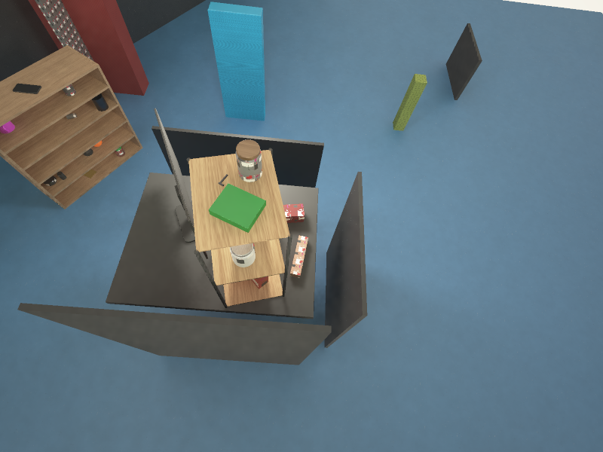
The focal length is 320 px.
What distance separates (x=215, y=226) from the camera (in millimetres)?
903

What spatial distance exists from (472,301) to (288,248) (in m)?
2.100

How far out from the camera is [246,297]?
1444 millimetres

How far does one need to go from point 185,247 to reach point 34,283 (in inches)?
61.78

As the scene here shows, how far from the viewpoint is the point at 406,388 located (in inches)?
85.03

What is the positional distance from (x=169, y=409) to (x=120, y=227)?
1393 millimetres

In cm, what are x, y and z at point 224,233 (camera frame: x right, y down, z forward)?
(-21.4, 2.2, 89.5)

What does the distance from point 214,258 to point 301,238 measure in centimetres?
50.0

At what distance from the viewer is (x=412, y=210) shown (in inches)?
111.22

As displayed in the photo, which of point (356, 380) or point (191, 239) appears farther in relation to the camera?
point (356, 380)

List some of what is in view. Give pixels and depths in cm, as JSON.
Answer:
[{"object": "jar", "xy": [249, 160], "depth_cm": 89.2}, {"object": "box", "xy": [237, 207], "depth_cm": 90.6}]

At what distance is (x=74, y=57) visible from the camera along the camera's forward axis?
85.61 inches

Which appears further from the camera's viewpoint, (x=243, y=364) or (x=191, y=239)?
(x=243, y=364)

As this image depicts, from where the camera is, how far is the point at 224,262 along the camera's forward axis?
118.4 cm

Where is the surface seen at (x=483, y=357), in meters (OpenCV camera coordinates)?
(1.305, 0.943, 2.294)

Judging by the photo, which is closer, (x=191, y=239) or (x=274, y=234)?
(x=274, y=234)

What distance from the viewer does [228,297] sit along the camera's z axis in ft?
4.715

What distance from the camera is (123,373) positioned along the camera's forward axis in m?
2.066
